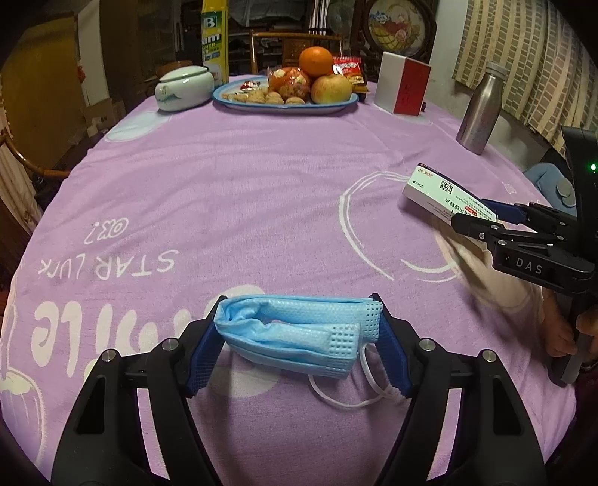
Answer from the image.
What depth does the camera see the box near (444, 196) at? Tell me briefly. Maybe 17.9 cm.
Depth estimate for point (366, 151), please. Tell me briefly. Maybe 28.1 cm.
What distance is the crumpled blue face mask near (295, 332) from the camera at? Tell me briefly. About 8.2 cm.
Is point (367, 264) or the purple tablecloth near (242, 194) the nearer one? Tell me briefly. Closer: point (367, 264)
Estimate depth: point (411, 187). Answer in a sentence. Its depth is about 18.8 cm.
Depth of point (188, 97) from the viewer? Tell me briefly. Roughly 36.2 cm from the viewpoint.
Please give distance of the purple tablecloth near (242, 194) from the box near (444, 196). Answer in a sentence. My estimate is 19.0 cm.
What's the camera depth reading for point (220, 413)? Tell me briefly. Roughly 9.6 cm from the viewpoint.
